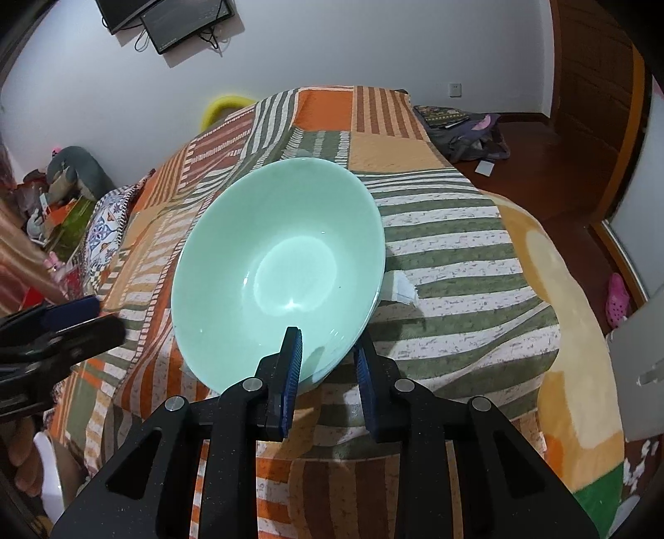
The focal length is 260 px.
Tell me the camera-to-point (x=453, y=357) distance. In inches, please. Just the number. 4.6
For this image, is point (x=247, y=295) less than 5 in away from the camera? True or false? false
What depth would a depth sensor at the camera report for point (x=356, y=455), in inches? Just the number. 3.6
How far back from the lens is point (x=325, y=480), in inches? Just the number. 3.5
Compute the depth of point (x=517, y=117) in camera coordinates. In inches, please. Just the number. 45.9
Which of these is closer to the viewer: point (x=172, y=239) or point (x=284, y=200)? point (x=284, y=200)
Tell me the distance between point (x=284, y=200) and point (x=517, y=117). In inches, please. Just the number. 79.4
